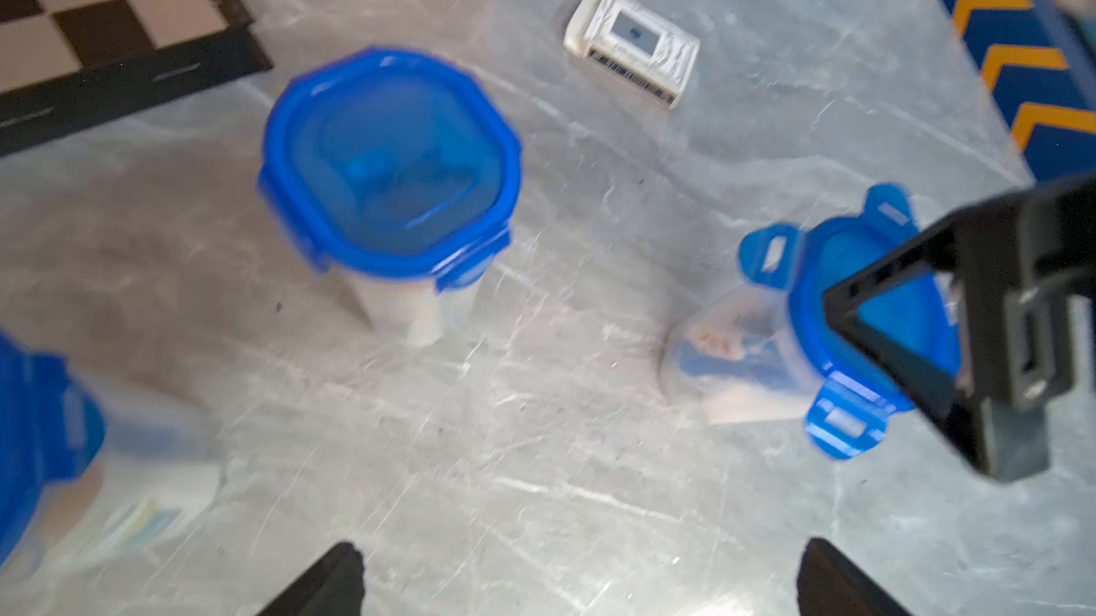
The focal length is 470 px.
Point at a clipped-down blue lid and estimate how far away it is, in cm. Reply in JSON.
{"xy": [391, 159], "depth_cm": 16.5}
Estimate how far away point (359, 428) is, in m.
0.266
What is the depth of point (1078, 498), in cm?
41.4
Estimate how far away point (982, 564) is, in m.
0.363
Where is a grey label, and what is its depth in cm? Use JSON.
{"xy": [630, 44], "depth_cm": 38.8}
